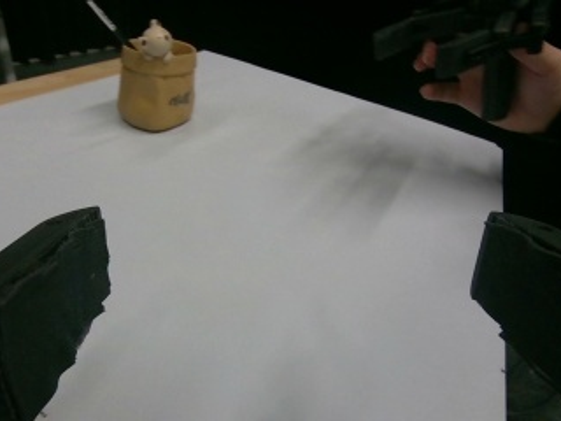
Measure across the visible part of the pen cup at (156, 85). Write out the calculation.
Actual span ≈ 7.5 cm
Edge pixels: (120, 84), (194, 87)
Apparent span = √((194 − 120)² + (87 − 84)²) = 74 px
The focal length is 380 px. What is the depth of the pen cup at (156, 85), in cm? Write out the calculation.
Distance = focal length × actual span / apparent span = 380 × 7.5 / 74 = 38.5 cm
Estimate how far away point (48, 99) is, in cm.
43.5
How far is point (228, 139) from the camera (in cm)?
42.1
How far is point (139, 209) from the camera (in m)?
0.301
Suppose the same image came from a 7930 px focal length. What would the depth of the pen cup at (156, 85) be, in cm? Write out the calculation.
Distance = focal length × actual span / apparent span = 7930 × 7.5 / 74 = 803.7 cm
